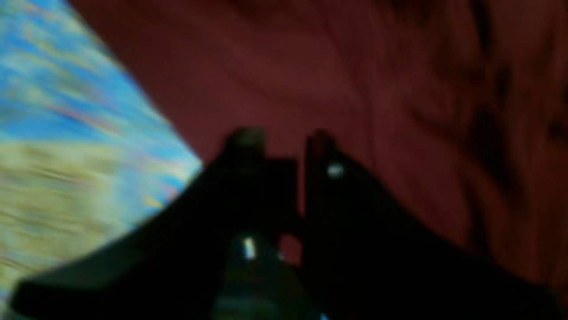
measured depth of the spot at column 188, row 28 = 5 in
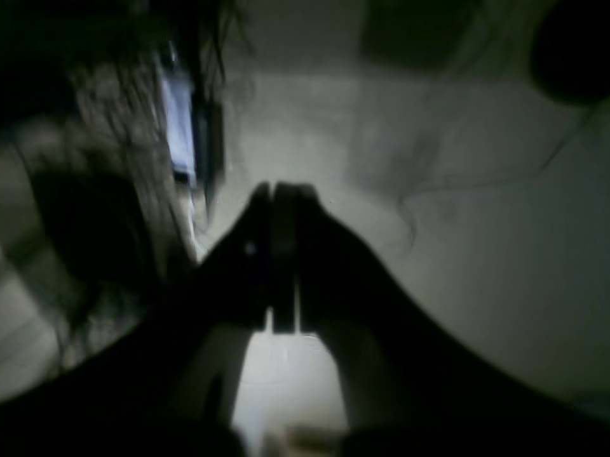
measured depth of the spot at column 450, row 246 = 8 in
